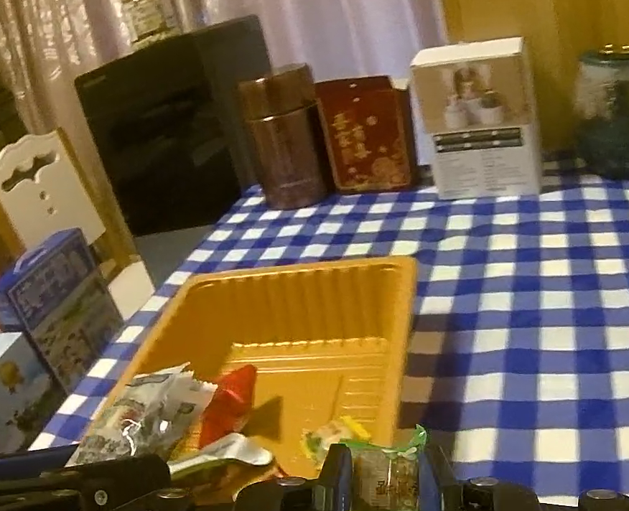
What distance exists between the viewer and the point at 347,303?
45.9 cm

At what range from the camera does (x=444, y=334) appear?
438 millimetres

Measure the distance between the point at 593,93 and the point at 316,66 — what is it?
1186 millimetres

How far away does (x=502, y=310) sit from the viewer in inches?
17.45

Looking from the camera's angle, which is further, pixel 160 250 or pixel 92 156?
pixel 92 156

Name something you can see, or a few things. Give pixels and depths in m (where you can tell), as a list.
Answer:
- small green-wrapped candy [386,494]: 0.119 m
- small yellow-green candy [332,433]

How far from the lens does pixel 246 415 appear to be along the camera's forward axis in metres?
0.386

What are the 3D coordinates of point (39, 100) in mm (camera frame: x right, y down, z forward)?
(-1187, -695, 2031)

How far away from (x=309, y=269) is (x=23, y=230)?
119.9 centimetres

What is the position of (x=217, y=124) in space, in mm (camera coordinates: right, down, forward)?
(-179, -242, 958)

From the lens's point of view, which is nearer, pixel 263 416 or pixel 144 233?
pixel 263 416

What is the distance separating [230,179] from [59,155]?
821 mm

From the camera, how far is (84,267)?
101.8cm

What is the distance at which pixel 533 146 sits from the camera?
1.968ft

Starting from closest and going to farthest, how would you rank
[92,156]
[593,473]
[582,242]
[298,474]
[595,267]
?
[593,473]
[298,474]
[595,267]
[582,242]
[92,156]

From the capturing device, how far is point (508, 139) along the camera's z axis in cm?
60.6

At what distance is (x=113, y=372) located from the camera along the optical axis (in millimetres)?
514

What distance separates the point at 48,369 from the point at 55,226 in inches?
26.65
